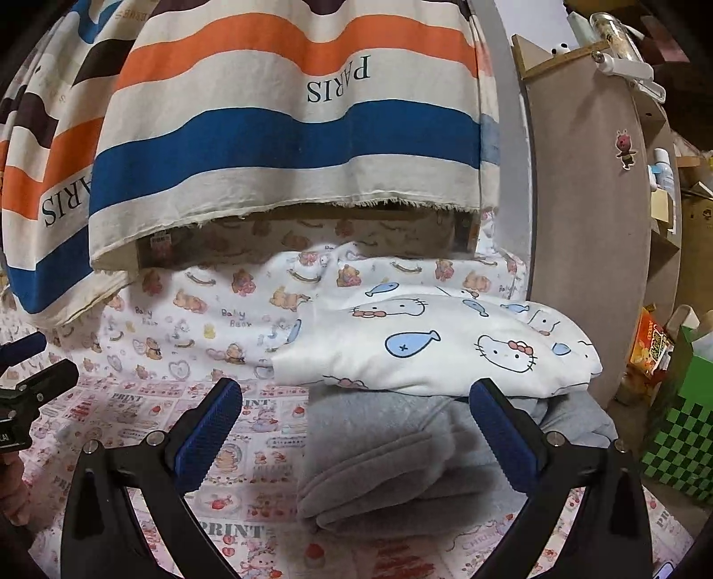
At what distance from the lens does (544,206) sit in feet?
1.062

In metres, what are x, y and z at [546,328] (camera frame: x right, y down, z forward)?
(0.167, 0.025, 0.198)

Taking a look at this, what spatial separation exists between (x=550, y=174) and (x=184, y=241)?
54.7cm

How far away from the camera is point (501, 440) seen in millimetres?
74

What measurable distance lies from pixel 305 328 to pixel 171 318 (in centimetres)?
23.0

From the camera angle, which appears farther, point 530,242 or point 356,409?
point 530,242

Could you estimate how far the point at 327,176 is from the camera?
315 millimetres

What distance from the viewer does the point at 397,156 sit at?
0.812 ft

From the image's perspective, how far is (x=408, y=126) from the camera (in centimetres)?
23.7

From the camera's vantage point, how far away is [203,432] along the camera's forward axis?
2.75 inches

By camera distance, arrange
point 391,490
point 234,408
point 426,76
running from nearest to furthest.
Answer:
point 234,408 → point 391,490 → point 426,76

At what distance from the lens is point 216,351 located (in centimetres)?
30.7

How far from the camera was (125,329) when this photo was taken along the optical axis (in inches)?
10.86

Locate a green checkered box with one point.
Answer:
(682, 428)

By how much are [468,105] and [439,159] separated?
0.089 metres

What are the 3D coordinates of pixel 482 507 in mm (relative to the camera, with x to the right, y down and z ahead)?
(85, 141, 130)

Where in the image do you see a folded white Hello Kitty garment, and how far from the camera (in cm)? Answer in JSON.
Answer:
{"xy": [441, 343], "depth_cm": 15.8}

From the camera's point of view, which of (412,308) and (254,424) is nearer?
(412,308)

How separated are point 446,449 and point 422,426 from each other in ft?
0.062
